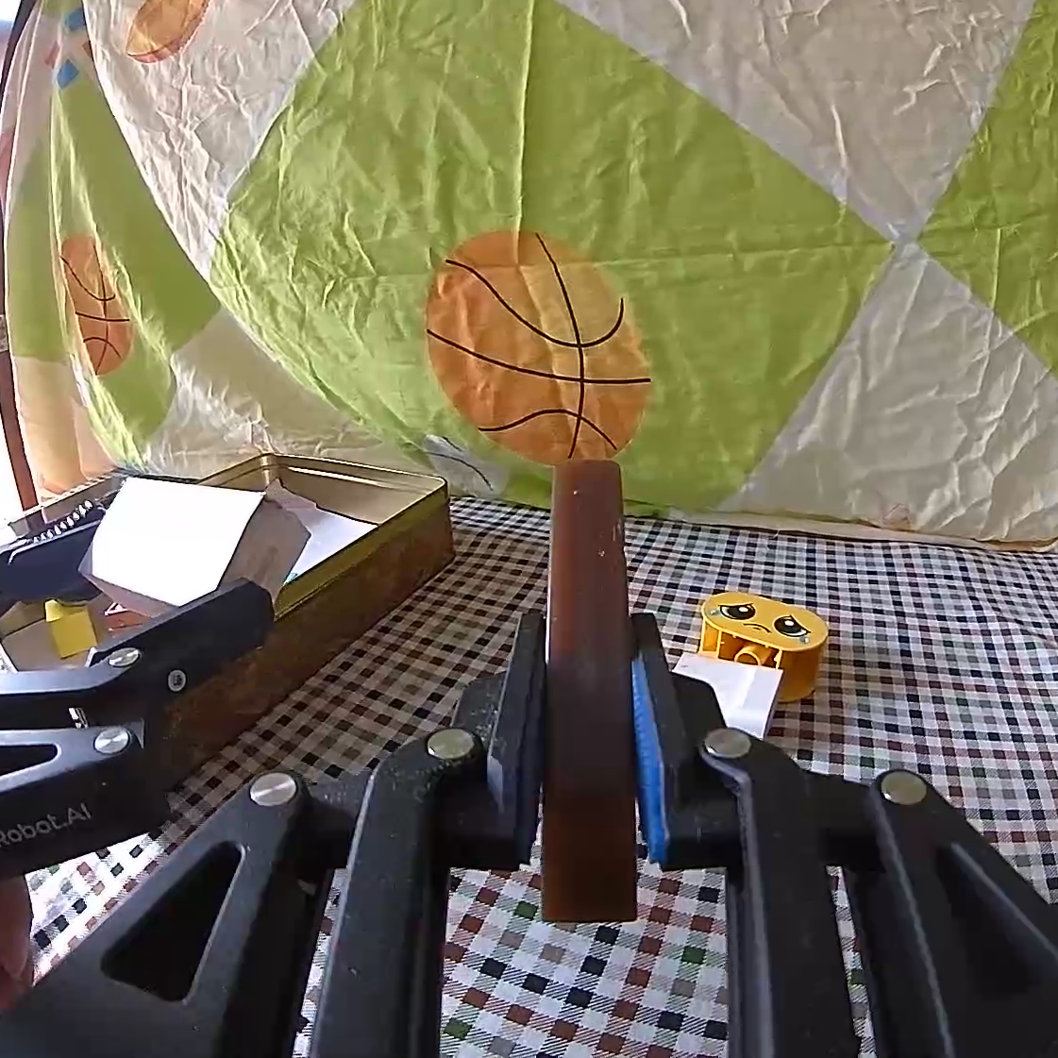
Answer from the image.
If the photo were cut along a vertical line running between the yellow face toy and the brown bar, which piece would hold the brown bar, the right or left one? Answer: Left.
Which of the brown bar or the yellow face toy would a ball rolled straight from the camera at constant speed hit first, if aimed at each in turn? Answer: The brown bar.
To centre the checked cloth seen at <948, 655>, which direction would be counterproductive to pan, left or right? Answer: Left.
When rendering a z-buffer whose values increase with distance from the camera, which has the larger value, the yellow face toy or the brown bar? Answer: The yellow face toy.
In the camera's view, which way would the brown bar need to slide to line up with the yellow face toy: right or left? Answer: Right.
